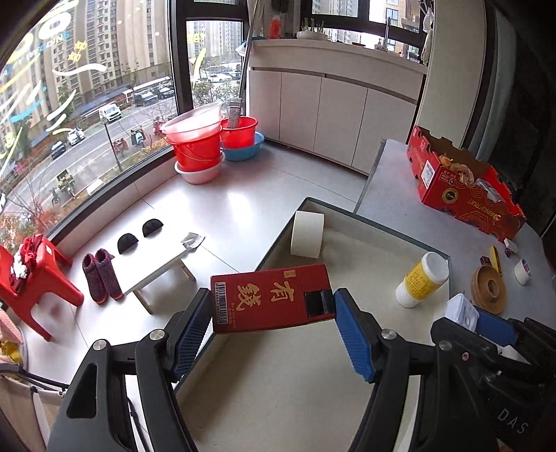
I need to know if the spot at pixel (210, 379) is closer than 400 mm to the camera. (yes/no)
yes
what is distance of the spot at pixel (175, 75) to the camera
Use a full sentence.
The spot at pixel (175, 75) lies at roughly 943 mm from the camera.
camera to the spot at pixel (232, 75) distance pls
Use a full sentence.
The distance between the lens and the spot at pixel (232, 75) is 1240 mm.
How far away does the spot at pixel (343, 100) sit from the point where this was shot? Use a full sentence.
From the lens, the spot at pixel (343, 100) is about 1006 mm away.
Estimate depth: the spot at pixel (242, 147). Use a full sentence.
The depth of the spot at pixel (242, 147) is 1342 mm.
Roughly how far is the spot at pixel (343, 100) from the spot at pixel (232, 75) in the actual scene? Use a full sentence.
A straight line from the spot at pixel (343, 100) to the spot at pixel (232, 75) would be 851 mm long.
What's the camera's distance to the spot at pixel (129, 134)? Use a full sentence.
The spot at pixel (129, 134) has a depth from the camera of 998 mm.
What's the range from the camera to the spot at pixel (293, 131)? Use a full sentence.
The spot at pixel (293, 131) appears at a camera distance of 1365 mm.
